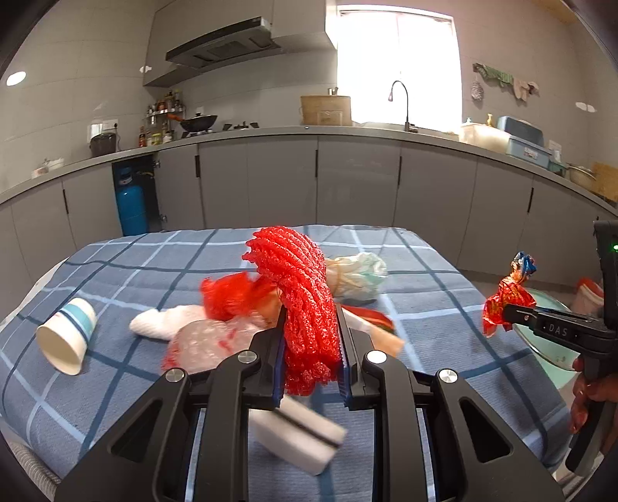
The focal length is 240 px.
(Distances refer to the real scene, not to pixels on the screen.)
Between the spot at pixel (255,446) and the spot at pixel (325,115), the distance is 1706 mm.
When the spot at pixel (341,216) and the spot at pixel (443,327) are compared by camera distance, the farther is the spot at pixel (341,216).
Along the camera's viewing axis, the spot at pixel (325,115) is 1434 mm out.
From the look of it, the spot at pixel (460,174) is 996 mm from the camera.
Between the spot at pixel (255,446) and the spot at pixel (391,384), the one that comes first in depth is the spot at pixel (391,384).
